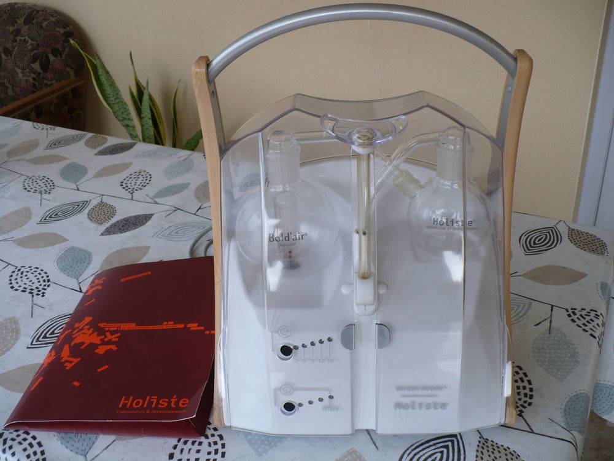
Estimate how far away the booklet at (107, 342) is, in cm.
83.2
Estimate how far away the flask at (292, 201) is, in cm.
65.7
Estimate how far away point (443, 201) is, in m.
0.60
